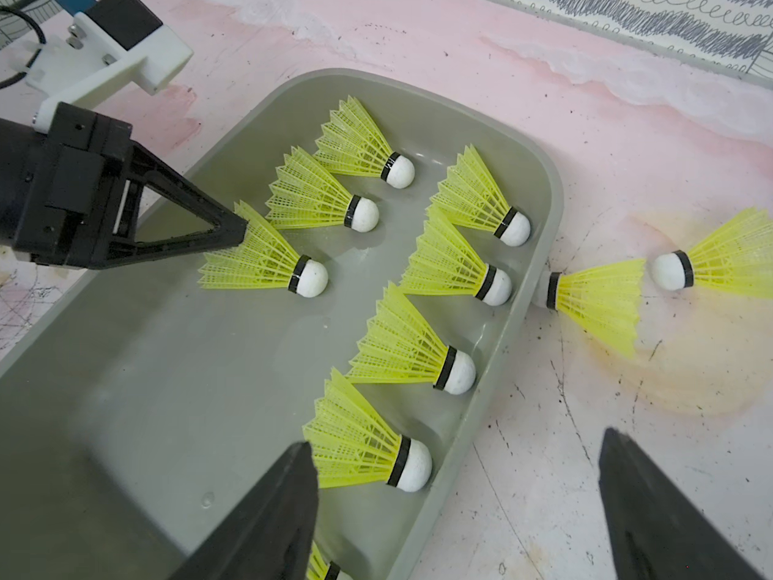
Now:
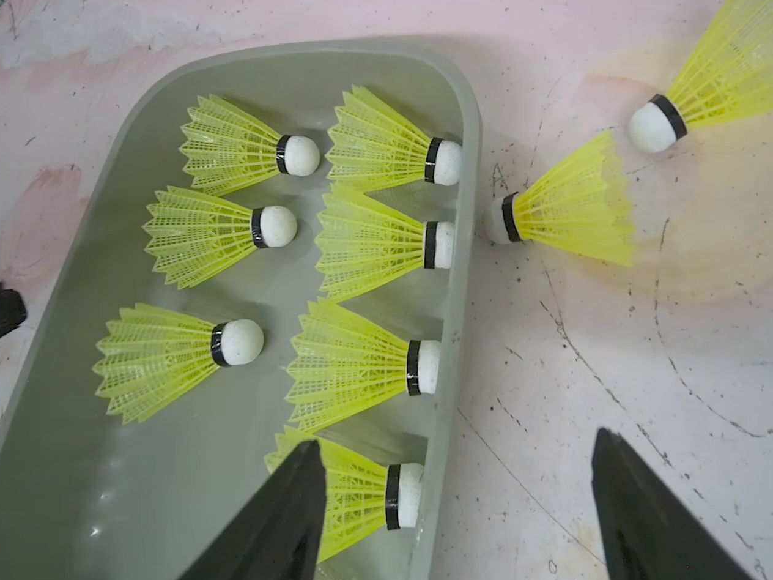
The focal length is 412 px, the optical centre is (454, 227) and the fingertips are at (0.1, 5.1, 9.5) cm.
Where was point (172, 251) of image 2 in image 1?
[285, 196]
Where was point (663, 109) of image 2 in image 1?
[682, 262]
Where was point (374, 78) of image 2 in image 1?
[486, 146]
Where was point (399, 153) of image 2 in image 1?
[486, 206]
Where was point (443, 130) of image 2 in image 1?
[516, 204]
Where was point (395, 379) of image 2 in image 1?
[430, 369]
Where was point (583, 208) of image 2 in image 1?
[616, 302]
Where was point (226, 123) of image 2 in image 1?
[361, 123]
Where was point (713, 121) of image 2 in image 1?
[712, 286]
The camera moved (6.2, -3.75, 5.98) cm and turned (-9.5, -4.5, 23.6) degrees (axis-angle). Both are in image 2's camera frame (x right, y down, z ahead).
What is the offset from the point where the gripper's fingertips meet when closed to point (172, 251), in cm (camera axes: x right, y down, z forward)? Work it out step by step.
Match in image 1: (285, 196)
Lens distortion: small
Without the rotation = (285, 196) rotated by (9.5, 4.5, -23.6) degrees = (307, 193)
Disparity in x = 307 - 172 = 135 px
Pixels from centre = 307 - 454 = -147 px
Depth = (focal length · move right - pixels from centre · move ahead) / disparity = (412 · 6.2 - (-147) · 5.98) / 135 = (2554.4 - (-879.06)) / 135 = 3433.46 / 135 = 25.4 cm
Right of the camera = (x - centre x) · depth / focal length = (172 - 454) · 25.4 / 412 = -17.4 cm
Down from the camera = (y - centre y) · depth / focal length = (251 - 227) · 25.4 / 412 = 1.5 cm
Offset = (right, down, depth) - fingertips = (-17.4, 1.5, 25.4) - (0.1, 5.1, 9.5) = (-17.5, -3.6, 15.9) cm
Between the fingers? no
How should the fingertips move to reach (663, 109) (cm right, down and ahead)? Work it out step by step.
Match in image 1: (682, 262)
Lens distortion: small
Without the rotation = (682, 262) rotated by (9.5, 4.5, -23.6) degrees = (711, 88)
Disparity in x = 711 - 663 = 48 px
Pixels from centre = 711 - 454 = 257 px
Depth = (focal length · move right - pixels from centre · move ahead) / disparity = (412 · 6.2 - 257 · 5.98) / 48 = (2554.4 - 1536.86) / 48 = 1017.54 / 48 = 21.2 cm
Right of the camera ≈ 10.8 cm
Down from the camera ≈ -5.7 cm
Offset = (right, down, depth) - fingertips = (10.8, -5.7, 21.2) - (0.1, 5.1, 9.5) = (10.7, -10.8, 11.7) cm
Between the fingers? no
